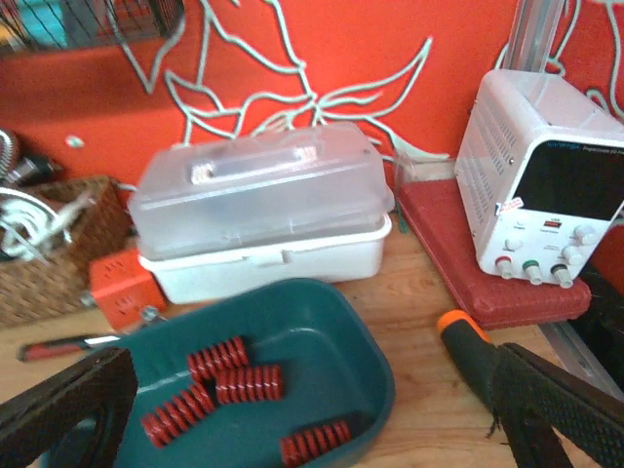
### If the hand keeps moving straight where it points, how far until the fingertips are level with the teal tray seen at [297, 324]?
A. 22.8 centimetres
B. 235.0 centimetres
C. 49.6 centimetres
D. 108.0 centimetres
A.

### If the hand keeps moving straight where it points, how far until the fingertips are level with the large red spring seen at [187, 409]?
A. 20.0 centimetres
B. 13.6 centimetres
B.

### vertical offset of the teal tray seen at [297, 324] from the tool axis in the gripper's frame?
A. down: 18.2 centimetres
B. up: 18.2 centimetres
A.

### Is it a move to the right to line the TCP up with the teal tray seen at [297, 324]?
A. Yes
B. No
B.

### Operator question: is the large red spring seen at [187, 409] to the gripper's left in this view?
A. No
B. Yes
B.

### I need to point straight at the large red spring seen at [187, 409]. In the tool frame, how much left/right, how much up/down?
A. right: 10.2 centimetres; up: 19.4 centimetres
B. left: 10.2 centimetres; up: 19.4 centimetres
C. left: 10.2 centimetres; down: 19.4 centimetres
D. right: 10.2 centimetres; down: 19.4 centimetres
C.

